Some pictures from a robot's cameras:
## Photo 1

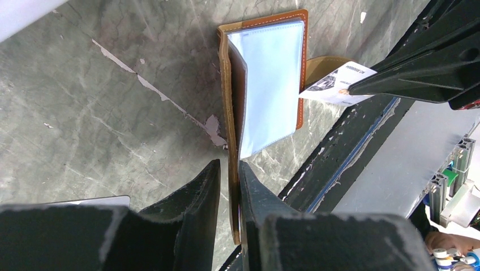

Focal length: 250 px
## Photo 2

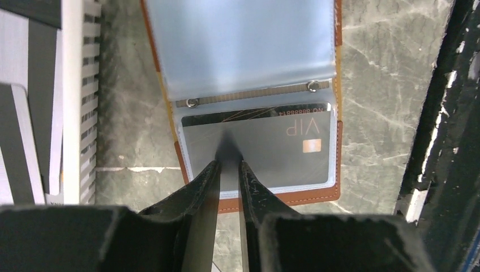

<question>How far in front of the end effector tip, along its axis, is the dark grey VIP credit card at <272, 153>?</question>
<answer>1.0 centimeters forward.</answer>
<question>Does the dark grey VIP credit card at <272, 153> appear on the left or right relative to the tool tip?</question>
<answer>Going by the photo, right.</answer>
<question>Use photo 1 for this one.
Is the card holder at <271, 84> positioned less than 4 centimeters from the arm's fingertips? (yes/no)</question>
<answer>No</answer>
